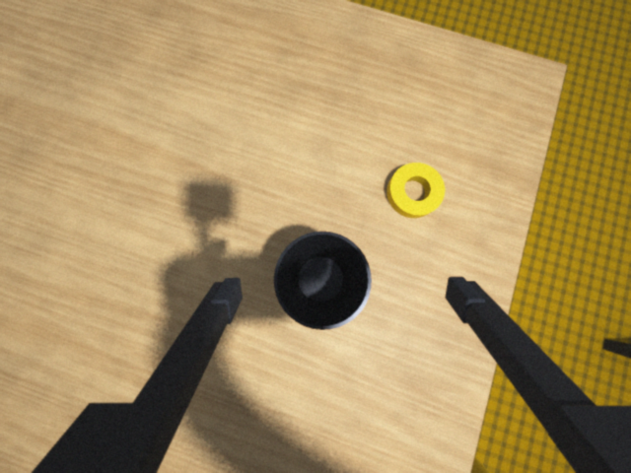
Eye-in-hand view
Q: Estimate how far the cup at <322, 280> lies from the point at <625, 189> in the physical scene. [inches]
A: 67 inches.
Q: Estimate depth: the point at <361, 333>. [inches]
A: 14 inches.
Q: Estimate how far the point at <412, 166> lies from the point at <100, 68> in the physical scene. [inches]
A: 17 inches.
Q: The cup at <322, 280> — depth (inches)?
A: 14 inches.
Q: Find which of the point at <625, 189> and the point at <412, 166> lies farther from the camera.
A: The point at <625, 189>.
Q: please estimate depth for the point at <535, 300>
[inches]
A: 49 inches.
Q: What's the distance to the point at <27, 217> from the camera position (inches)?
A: 15 inches.
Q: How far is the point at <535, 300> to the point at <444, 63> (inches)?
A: 49 inches.
